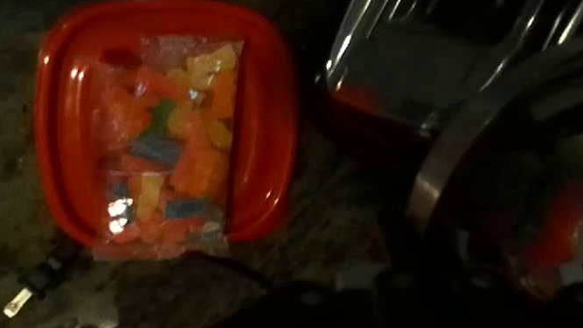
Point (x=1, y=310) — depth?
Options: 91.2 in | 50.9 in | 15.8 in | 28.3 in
15.8 in

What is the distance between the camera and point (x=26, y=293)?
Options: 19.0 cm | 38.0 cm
38.0 cm

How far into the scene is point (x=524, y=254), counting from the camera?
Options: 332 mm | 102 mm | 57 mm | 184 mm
184 mm

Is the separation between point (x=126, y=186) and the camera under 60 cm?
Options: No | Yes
Yes

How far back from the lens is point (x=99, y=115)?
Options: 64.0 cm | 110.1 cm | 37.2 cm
37.2 cm

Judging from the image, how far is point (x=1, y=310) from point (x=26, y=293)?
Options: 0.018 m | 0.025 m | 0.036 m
0.036 m

